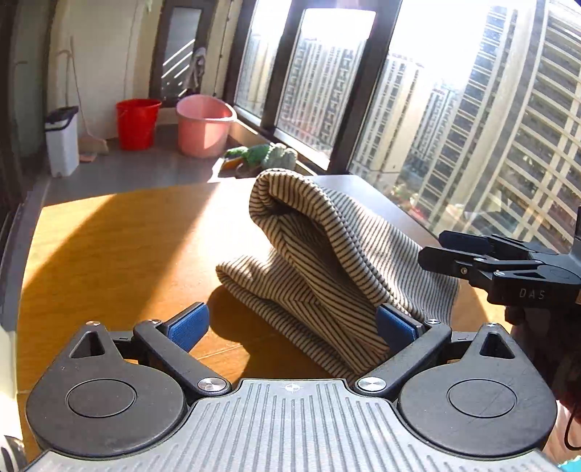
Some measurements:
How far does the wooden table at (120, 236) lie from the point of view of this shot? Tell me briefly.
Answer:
About 26.7cm from the camera.
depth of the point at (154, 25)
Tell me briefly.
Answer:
I'd estimate 135.5cm.
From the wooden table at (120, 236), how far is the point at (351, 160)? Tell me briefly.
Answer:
Best guess: 121.4cm.
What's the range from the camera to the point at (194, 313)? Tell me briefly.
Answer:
About 11.7cm.
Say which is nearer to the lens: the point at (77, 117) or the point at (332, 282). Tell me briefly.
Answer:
The point at (332, 282) is the nearer one.
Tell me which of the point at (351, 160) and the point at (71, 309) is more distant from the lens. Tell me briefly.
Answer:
The point at (351, 160) is further.
